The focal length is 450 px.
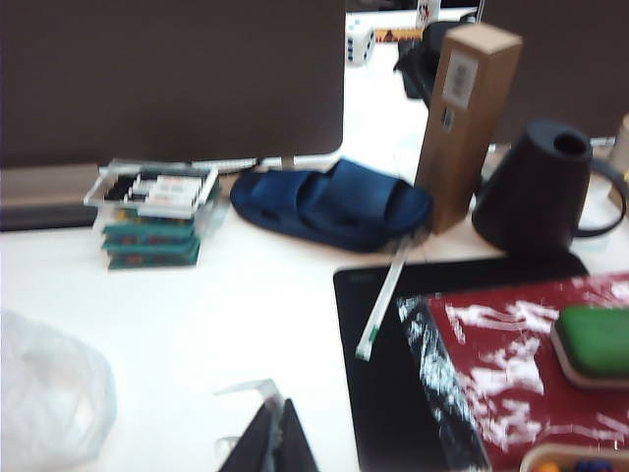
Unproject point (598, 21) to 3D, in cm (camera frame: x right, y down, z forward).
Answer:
(42.0, -32.3, 67.5)

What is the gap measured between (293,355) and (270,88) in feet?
1.348

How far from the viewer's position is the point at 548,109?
30.78 inches

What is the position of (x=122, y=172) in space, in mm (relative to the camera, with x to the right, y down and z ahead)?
(-313, -98, 710)

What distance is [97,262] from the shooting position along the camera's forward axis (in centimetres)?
68.7

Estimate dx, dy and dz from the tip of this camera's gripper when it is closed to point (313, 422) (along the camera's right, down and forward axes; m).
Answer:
(0.001, 0.174, 0.409)

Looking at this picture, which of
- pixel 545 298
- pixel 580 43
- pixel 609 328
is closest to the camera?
pixel 609 328

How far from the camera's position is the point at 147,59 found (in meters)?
0.658

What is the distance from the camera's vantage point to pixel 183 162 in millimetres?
803

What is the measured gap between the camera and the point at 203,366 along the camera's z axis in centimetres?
55.8

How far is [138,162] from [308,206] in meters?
0.338

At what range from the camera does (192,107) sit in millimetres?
721

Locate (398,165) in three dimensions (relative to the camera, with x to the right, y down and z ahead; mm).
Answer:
(148, -130, 842)

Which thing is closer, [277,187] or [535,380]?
[535,380]

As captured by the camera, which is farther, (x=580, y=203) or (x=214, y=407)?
(x=580, y=203)

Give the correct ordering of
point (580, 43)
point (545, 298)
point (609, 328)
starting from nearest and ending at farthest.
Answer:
point (609, 328)
point (545, 298)
point (580, 43)

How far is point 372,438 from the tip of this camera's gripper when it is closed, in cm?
44.0

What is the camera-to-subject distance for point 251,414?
51.3 centimetres

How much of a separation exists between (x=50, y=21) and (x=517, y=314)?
73.9cm

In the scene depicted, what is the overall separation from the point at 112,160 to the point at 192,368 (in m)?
0.428

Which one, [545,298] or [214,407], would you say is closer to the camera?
[214,407]

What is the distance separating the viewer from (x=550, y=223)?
24.42 inches

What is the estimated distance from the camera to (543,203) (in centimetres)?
60.3

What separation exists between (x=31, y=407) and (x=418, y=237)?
0.561m

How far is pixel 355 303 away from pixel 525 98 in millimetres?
467

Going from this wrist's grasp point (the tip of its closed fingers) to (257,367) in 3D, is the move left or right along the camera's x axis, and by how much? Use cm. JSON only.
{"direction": "left", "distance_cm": 6.9}

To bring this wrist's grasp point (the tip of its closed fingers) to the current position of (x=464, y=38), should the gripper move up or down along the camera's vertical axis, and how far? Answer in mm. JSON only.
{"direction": "up", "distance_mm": 266}
